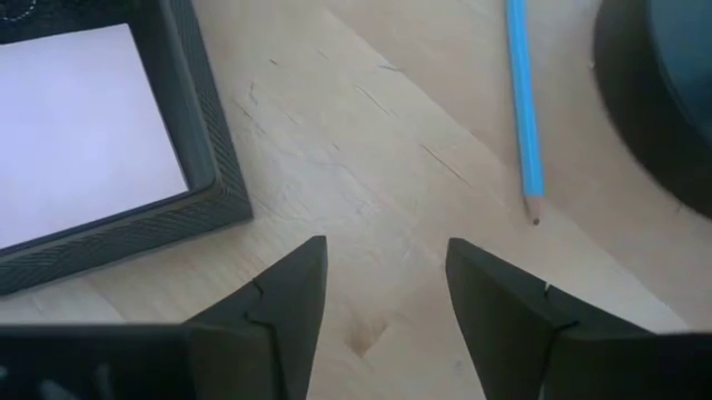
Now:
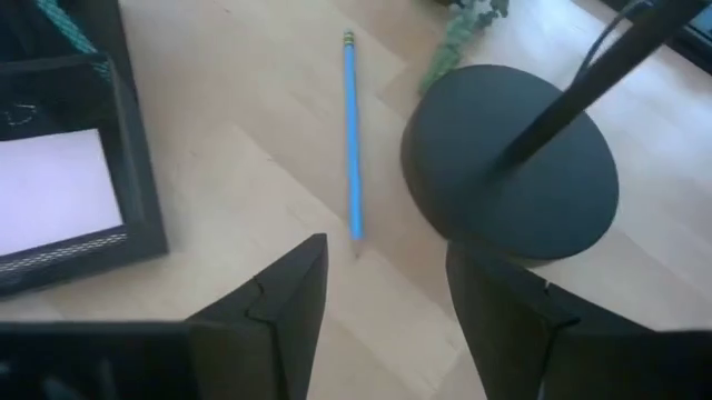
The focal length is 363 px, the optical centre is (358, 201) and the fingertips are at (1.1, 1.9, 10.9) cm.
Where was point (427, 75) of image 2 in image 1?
out of view
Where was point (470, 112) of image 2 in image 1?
out of view
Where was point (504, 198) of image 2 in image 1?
out of view
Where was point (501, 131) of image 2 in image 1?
out of view
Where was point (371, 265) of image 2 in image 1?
[552, 231]
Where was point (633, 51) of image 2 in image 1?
out of view
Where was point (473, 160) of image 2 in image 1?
out of view
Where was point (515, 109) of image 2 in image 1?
out of view
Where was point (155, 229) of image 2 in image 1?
[235, 191]
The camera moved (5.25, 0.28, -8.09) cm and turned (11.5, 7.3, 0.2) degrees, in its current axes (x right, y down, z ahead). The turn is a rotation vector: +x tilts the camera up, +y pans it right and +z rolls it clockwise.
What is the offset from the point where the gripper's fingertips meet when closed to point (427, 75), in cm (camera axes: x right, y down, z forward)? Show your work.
In image 1: out of view, so can't triangulate
Depth ≈ 29.9 cm
Right of the camera = (x − centre x) × depth / focal length = (427 − 358) × 29.9 / 363 = 5.7 cm
Down from the camera = (y − centre y) × depth / focal length = (75 − 201) × 29.9 / 363 = -10.4 cm
From the fingertips = (right, down, depth) − fingertips = (5.7, -10.4, 29.9) − (1.1, 1.9, 10.9) = (4.6, -12.3, 19.0) cm
Is that point where the fingertips would close? no
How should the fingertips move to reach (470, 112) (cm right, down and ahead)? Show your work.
In image 1: out of view, so can't triangulate
Depth ≈ 26.2 cm
Right of the camera = (x − centre x) × depth / focal length = (470 − 358) × 26.2 / 363 = 8.1 cm
Down from the camera = (y − centre y) × depth / focal length = (112 − 201) × 26.2 / 363 = -6.4 cm
From the fingertips = (right, down, depth) − fingertips = (8.1, -6.4, 26.2) − (1.1, 1.9, 10.9) = (7.0, -8.3, 15.3) cm
Is that point where the fingertips would close? no
